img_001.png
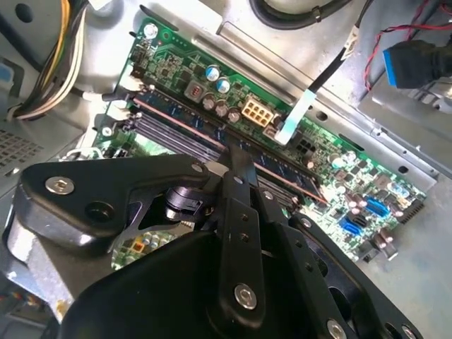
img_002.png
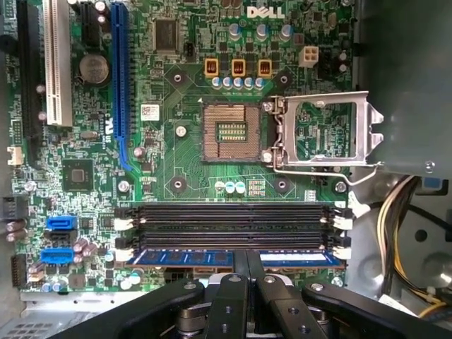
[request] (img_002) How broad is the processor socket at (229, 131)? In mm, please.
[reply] It's about 39 millimetres across.
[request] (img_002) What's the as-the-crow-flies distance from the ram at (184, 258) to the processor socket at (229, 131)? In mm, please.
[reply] That's roughly 91 millimetres.
